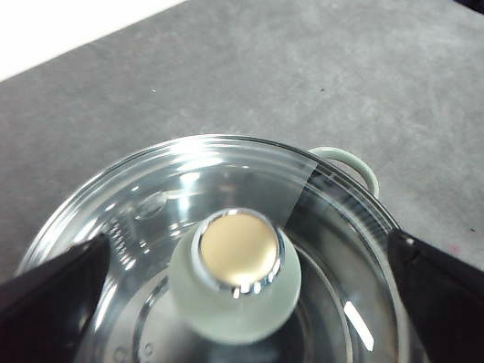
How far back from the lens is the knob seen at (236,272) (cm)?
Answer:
~19.7 centimeters
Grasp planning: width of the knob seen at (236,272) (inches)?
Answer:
~2.5 inches
